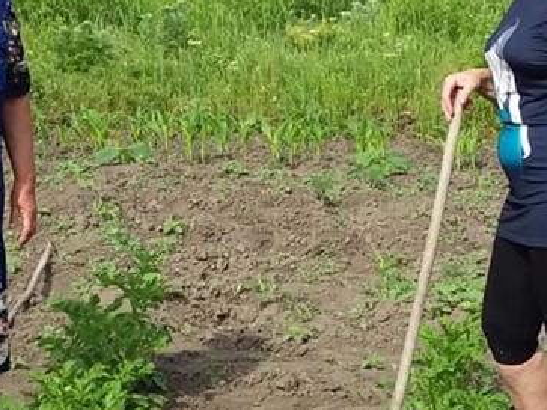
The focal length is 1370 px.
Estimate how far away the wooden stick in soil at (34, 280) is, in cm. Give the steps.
Opposite edges: (54, 248), (10, 324)
Actual size ~ 37.7 cm
Size in pixels = sqrt((54 - 10)**2 + (324 - 248)**2) = 88 px
Depth = focal length * actual size / size in pixels = 1370 * 37.7 / 88 = 586.9 cm
